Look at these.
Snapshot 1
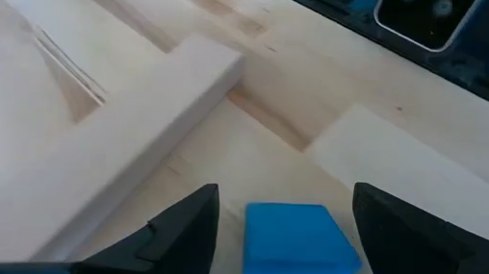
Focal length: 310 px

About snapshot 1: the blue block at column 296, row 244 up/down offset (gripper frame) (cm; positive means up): -0.4
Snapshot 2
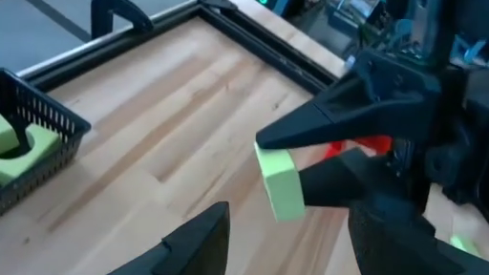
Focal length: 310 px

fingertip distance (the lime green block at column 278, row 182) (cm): 3.3
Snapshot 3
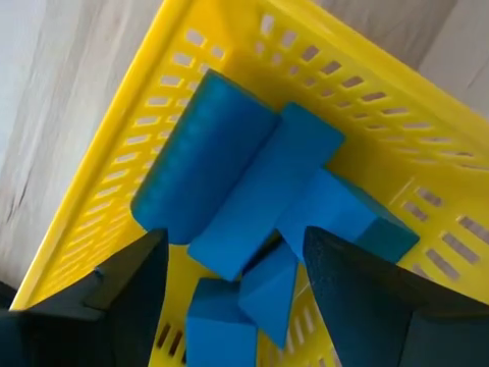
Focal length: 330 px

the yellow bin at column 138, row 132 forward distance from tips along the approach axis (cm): 0.6
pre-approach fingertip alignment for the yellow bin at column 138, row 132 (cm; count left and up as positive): (3.3, 3.6)
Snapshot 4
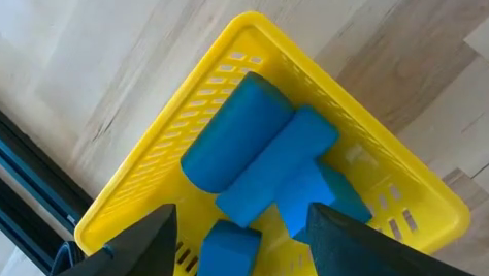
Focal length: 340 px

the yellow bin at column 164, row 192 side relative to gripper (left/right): left
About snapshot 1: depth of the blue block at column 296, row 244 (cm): 9.2
